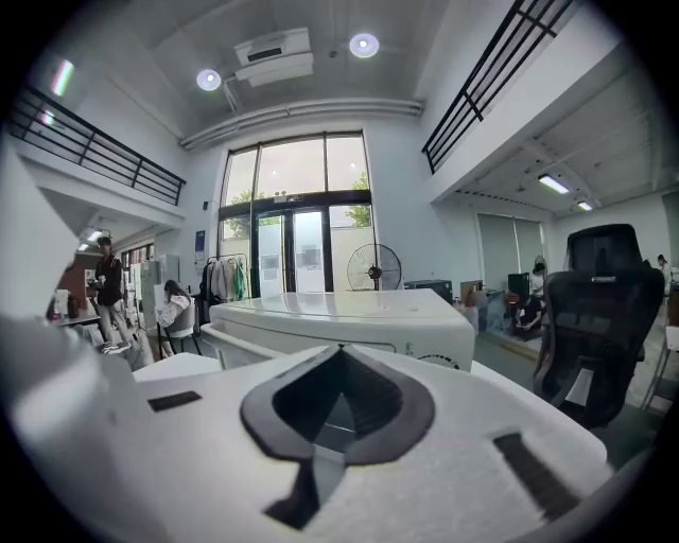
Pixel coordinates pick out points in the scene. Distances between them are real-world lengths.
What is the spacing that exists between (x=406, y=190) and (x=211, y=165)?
185.25 inches

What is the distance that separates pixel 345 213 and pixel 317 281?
1.50 meters

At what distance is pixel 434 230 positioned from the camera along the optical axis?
281.5 centimetres

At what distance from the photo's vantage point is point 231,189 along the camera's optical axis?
327.3cm

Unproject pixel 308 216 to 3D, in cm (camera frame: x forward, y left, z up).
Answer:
(319.1, 67.0, 101.6)

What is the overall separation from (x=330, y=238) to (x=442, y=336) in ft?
10.14

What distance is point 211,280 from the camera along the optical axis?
2483mm

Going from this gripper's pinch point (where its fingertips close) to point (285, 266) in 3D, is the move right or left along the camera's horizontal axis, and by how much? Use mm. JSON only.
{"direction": "left", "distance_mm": 1110}

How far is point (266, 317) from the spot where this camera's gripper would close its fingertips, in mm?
89

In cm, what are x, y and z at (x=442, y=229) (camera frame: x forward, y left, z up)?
(281.0, -204.4, 71.9)

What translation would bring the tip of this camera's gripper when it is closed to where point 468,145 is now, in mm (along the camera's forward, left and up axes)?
(1426, -1796, 1731)

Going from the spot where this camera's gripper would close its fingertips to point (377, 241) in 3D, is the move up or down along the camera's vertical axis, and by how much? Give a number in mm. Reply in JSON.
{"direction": "up", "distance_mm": 512}

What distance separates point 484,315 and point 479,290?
64.8 centimetres

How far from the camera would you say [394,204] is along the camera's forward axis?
2.86 m

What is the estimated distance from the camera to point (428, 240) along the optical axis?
2.81m

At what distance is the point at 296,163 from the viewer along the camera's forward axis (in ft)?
10.66

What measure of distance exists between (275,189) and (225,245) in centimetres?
172.6

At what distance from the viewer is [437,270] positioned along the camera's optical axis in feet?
9.12

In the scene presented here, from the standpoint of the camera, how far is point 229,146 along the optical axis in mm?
3119

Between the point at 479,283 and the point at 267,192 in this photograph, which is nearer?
the point at 479,283

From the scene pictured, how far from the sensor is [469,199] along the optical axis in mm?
2806

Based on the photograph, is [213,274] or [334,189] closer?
[213,274]

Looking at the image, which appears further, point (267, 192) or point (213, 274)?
point (267, 192)

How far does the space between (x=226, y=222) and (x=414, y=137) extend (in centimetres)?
482.1

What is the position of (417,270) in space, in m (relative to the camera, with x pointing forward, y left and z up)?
(2.793, -1.438, -0.100)
